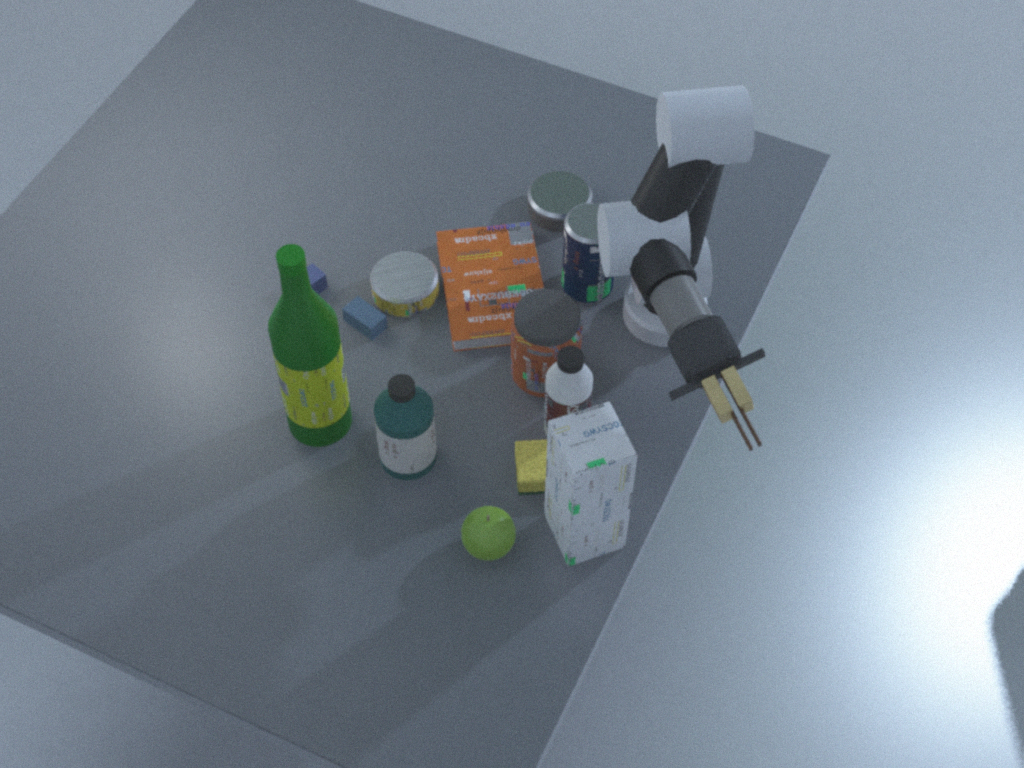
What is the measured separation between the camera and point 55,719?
215.8cm

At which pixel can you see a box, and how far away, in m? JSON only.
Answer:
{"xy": [589, 482], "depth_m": 1.495}

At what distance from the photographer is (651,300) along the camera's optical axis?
150.7 centimetres

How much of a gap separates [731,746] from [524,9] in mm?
1649

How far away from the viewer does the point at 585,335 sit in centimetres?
181.7

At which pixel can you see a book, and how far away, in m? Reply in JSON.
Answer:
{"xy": [486, 281], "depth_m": 1.839}

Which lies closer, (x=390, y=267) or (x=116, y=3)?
(x=390, y=267)

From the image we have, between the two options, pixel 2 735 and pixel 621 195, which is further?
pixel 2 735

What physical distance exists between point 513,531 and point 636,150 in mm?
646

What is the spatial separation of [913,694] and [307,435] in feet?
3.444

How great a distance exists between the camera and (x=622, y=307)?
184.4 cm

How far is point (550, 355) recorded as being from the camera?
168.7 cm

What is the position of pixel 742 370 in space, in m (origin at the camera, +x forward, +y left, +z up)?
(2.535, -0.400, 0.023)

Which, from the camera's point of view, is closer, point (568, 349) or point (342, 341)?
point (568, 349)

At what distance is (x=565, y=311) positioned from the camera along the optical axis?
5.552ft

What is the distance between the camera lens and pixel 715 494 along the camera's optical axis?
238.9 cm

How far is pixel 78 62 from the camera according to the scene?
117.36 inches

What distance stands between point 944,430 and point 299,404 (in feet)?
4.153

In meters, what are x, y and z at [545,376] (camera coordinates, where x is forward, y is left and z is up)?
(1.720, -0.039, 0.009)
